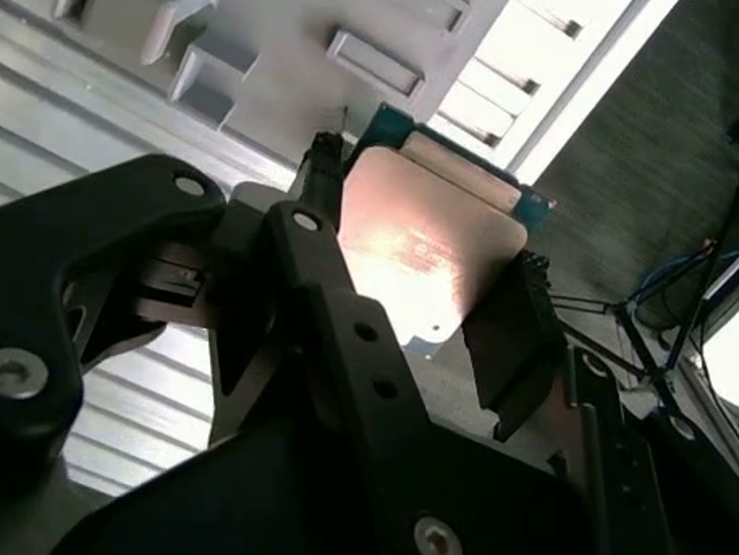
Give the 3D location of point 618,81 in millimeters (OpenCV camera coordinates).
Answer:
(478, -375, 1222)

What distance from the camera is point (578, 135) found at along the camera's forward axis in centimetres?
128.4

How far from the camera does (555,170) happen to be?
1328 millimetres

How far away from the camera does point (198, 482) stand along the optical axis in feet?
0.212

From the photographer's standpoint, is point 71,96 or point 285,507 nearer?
point 285,507

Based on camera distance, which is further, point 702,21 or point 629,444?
point 702,21

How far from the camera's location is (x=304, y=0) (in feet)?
1.182

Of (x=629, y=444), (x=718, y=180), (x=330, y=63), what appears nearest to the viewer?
(x=629, y=444)

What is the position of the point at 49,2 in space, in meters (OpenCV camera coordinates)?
(-0.187, -0.160, 0.370)

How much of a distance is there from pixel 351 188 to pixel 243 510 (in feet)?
0.276

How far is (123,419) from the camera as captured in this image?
1.787 feet

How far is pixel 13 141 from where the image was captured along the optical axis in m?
0.415

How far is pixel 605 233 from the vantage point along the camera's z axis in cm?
140.4

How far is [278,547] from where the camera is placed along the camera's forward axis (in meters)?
0.063

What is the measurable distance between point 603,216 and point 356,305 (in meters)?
1.395

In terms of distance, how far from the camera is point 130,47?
24.0 centimetres

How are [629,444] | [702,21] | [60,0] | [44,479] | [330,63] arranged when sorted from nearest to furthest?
1. [44,479]
2. [629,444]
3. [60,0]
4. [330,63]
5. [702,21]

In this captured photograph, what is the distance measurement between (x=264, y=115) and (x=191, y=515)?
360 millimetres

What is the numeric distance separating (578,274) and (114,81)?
1.250m

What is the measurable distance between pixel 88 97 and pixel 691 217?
1307 millimetres

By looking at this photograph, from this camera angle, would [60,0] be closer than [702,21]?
Yes

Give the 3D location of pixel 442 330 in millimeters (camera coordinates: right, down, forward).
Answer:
(18, 13, 157)

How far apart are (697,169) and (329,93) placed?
1.164 metres
